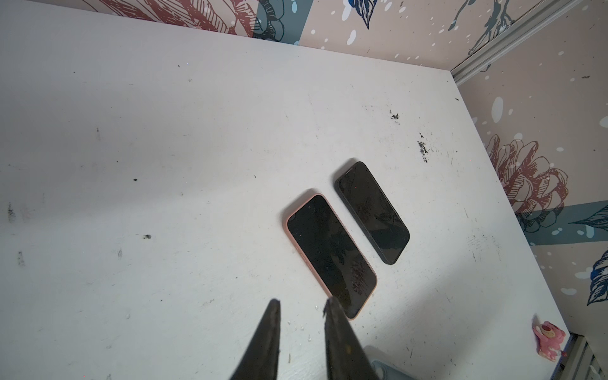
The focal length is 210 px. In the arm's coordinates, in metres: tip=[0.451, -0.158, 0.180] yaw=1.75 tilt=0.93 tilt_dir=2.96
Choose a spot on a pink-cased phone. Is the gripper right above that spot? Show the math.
Pink-cased phone: at (315, 194)
Going straight down, the gripper lands at: (235, 291)
Error right in the picture ≈ 0.093 m
Error up in the picture ≈ 0.112 m
Picture right, in the arm's axes = (cos(yaw), sin(yaw)) = (cos(1.75), sin(1.75)) = (-0.178, 0.984)
Picture up, in the arm's axes = (-sin(yaw), cos(yaw)) = (-0.984, -0.178)
Move = error right × picture right + error up × picture up = 0.093 × (-0.178, 0.984) + 0.112 × (-0.984, -0.178) = (-0.127, 0.072) m
Target = tip + move = (0.451, -0.158) + (-0.127, 0.072) = (0.324, -0.086) m
Distance to move = √((-0.127)² + 0.072²) = 0.146 m
Lined up (within 0.02 m)? 0.146 ≥ 0.02, so no
